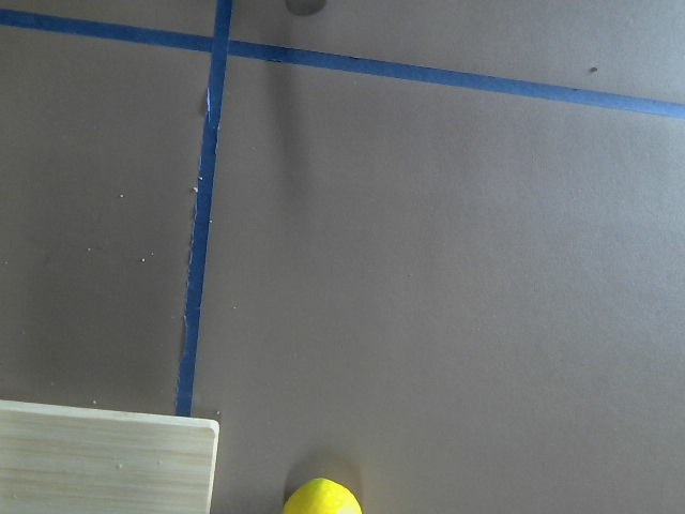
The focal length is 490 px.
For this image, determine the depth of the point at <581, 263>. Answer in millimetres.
The depth is 353 millimetres.
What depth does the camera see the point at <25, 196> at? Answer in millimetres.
Around 312 millimetres.
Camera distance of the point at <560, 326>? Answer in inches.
That's 13.8 inches.
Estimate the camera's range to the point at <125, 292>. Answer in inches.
Approximately 12.6 inches.
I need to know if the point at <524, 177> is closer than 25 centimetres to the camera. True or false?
false
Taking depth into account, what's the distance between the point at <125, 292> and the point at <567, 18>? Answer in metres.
Estimated: 0.358 metres.
